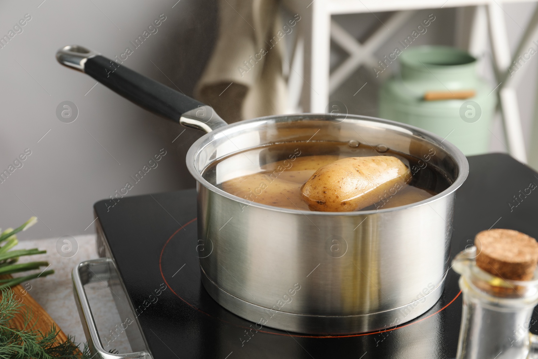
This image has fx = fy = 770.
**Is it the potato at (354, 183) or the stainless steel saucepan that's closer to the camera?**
stainless steel saucepan

